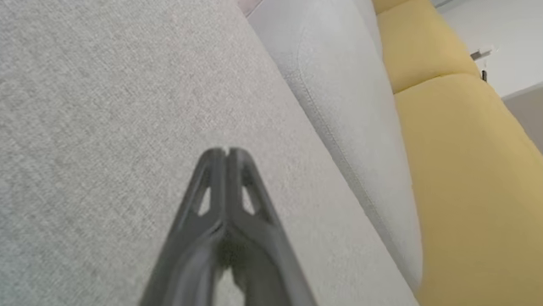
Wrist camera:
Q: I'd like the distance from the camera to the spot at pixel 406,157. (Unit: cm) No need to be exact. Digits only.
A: 121
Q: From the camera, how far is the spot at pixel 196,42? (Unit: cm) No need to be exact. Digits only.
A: 28
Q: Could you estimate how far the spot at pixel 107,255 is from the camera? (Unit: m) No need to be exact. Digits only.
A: 0.16
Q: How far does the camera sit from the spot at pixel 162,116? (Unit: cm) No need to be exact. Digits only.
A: 21
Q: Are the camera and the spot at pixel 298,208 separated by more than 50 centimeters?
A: No
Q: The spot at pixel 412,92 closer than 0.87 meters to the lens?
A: No
